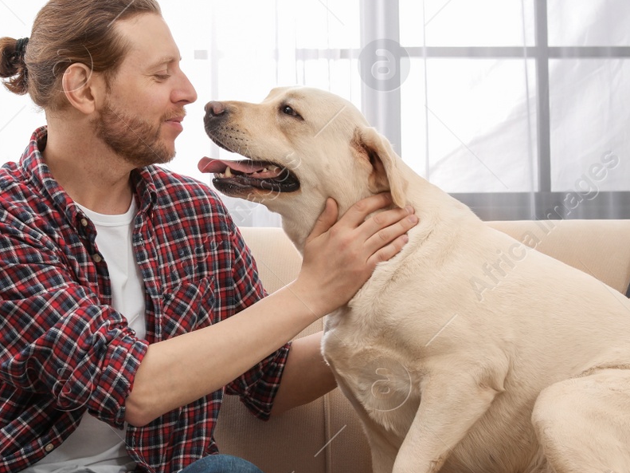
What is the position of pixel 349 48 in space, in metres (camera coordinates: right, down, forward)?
(0.10, -0.59, 2.83)

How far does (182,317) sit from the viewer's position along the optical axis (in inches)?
63.9

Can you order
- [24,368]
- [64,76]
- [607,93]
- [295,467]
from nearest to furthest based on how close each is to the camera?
[24,368] < [64,76] < [295,467] < [607,93]

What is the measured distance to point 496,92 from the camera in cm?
293

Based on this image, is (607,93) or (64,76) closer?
(64,76)

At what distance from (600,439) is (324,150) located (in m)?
0.66

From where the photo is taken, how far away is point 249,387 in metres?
1.84

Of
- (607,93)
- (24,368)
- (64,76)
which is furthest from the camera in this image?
(607,93)

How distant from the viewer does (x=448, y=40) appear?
9.57 ft

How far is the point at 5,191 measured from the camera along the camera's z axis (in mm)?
1587

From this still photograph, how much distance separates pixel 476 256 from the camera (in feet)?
5.39

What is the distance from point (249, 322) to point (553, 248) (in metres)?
0.98

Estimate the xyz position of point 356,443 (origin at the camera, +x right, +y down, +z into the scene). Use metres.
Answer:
(0.09, 0.45, 2.00)

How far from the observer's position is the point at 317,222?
5.45 feet

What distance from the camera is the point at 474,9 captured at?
2941mm

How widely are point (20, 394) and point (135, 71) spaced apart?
62cm

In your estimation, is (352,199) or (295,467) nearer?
(352,199)

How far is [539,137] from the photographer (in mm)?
2931

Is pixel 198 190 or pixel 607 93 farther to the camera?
pixel 607 93

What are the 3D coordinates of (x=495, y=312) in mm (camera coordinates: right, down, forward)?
(308, 130, 1599)

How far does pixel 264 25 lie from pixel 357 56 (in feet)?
1.01

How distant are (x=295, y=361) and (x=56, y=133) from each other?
652 mm

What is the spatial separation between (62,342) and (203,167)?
0.40 metres
